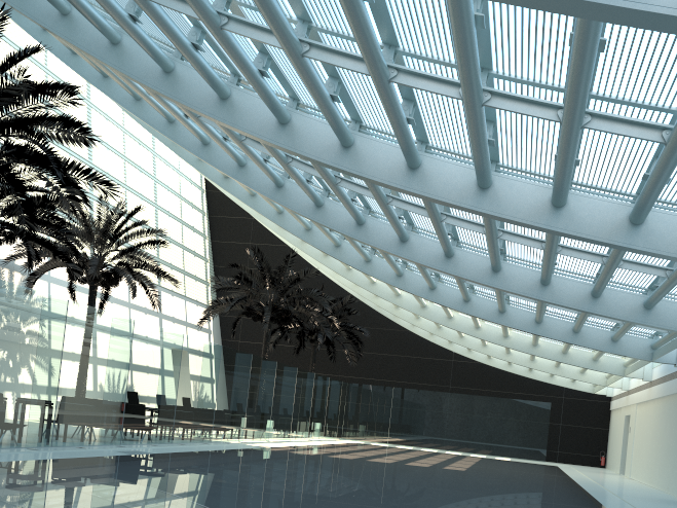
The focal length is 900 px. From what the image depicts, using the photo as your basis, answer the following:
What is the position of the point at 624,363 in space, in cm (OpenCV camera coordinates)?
(897, 346, 2839)

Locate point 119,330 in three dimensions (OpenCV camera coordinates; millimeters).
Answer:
(-4424, 1538, 17897)

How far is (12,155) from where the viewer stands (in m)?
14.0

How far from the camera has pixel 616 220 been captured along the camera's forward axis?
11.4 m

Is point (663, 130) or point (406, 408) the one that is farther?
point (406, 408)

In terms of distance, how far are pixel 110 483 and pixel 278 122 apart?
210 inches

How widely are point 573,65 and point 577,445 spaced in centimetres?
3557

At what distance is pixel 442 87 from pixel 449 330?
1076 inches

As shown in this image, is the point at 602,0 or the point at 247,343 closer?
the point at 602,0

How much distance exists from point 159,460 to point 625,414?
23751mm

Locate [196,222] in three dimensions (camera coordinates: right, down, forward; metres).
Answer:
(-6.90, -1.48, 43.87)

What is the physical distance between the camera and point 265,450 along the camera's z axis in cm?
2325

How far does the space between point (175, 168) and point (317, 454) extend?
21.1m

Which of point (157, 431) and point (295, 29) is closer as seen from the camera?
point (295, 29)

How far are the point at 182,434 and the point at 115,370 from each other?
4.30 meters

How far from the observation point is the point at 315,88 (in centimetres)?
1032

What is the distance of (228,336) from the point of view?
44.5 m

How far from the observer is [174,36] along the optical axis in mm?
10883

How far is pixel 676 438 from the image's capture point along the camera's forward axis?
75.3 feet

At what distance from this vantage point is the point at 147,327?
19.2 m

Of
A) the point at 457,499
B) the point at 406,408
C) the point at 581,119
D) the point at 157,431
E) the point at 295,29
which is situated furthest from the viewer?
the point at 406,408

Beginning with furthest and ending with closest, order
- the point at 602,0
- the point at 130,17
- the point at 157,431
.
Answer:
the point at 157,431 → the point at 130,17 → the point at 602,0

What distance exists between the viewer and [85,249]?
31.3 metres
